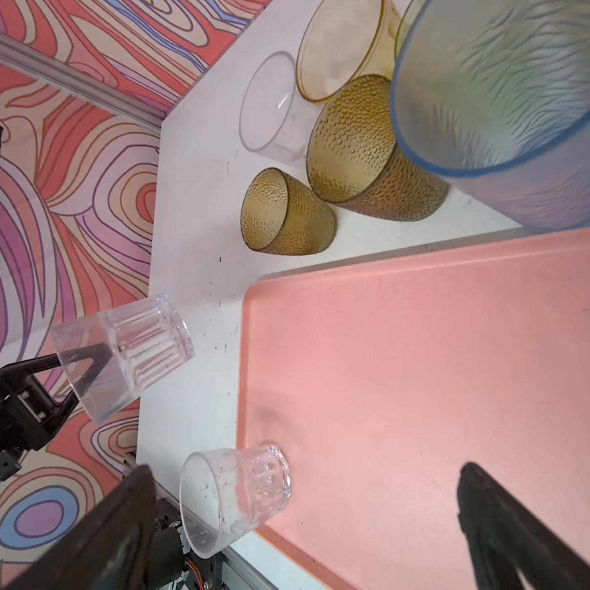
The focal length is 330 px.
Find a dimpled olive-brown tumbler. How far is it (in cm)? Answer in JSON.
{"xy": [288, 222], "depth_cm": 28.7}
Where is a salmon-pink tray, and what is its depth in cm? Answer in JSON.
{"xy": [512, 355], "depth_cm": 22.2}
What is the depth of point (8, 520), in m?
0.590
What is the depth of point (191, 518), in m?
0.337
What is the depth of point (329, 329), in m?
0.341
